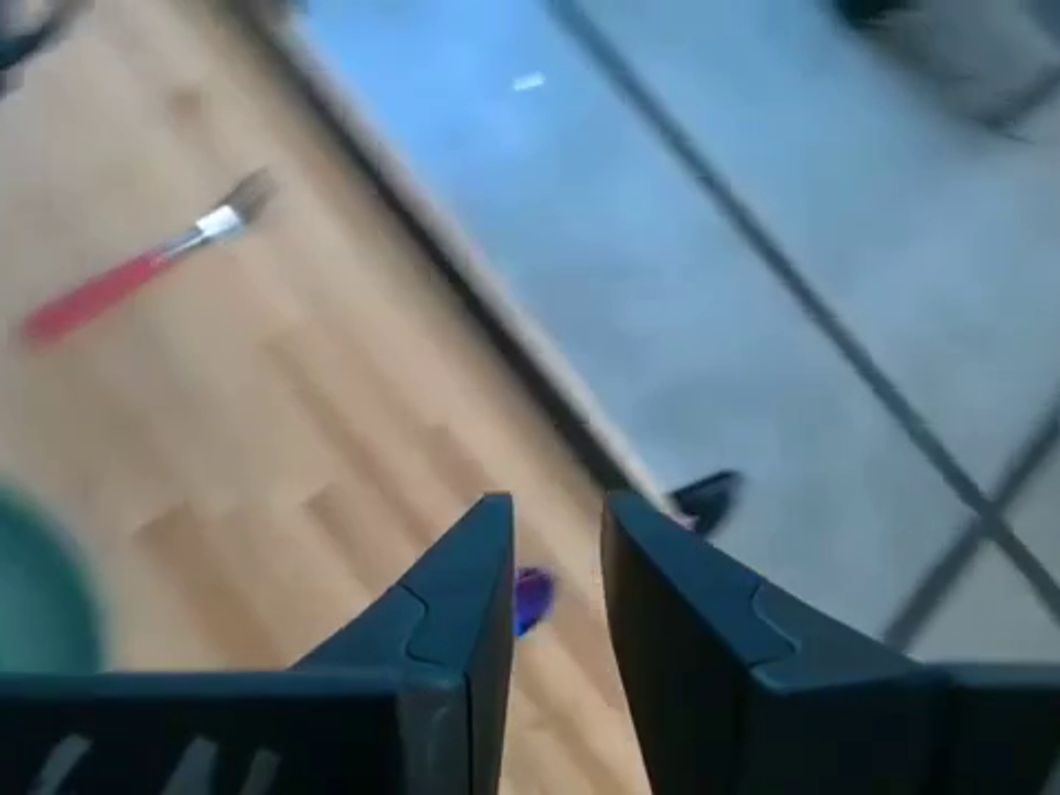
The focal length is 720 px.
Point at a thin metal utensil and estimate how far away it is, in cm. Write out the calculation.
Pixel: (109, 288)
Edge pixels: (28, 341), (272, 187)
Size in pixels = √((272 - 28)² + (341 - 187)²) = 289 px
Real size ≈ 20.7 cm
Depth = focal length · real size / size in pixels = 720 · 20.7 / 289 = 51.6 cm
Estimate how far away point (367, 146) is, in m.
0.593
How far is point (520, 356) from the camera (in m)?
0.570
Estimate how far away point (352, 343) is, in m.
0.542
